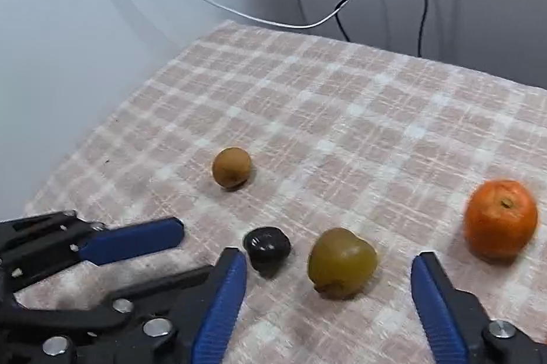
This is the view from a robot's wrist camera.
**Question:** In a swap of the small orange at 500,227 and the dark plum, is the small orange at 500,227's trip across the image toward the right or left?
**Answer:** left

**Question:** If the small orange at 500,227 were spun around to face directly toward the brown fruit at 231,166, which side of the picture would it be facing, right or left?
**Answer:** left

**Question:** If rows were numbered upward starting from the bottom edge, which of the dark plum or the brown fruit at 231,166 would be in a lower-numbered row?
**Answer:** the dark plum

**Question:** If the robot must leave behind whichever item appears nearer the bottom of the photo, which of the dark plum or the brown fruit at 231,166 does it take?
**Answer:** the brown fruit

